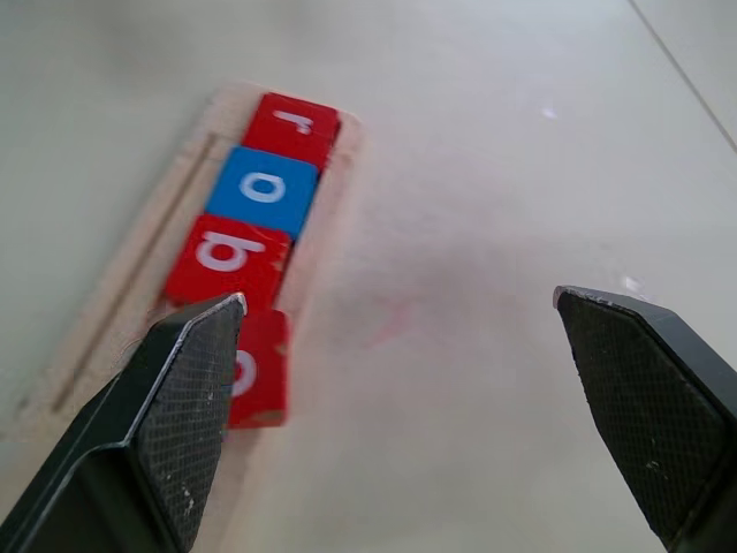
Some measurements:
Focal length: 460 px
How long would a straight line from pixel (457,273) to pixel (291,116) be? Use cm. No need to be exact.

about 9 cm

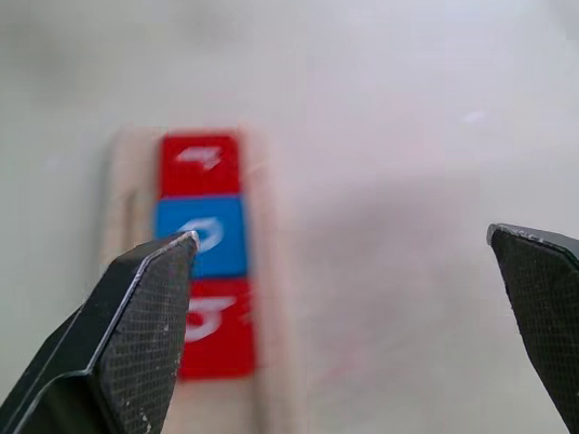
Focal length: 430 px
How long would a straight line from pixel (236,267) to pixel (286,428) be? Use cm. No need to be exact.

about 6 cm

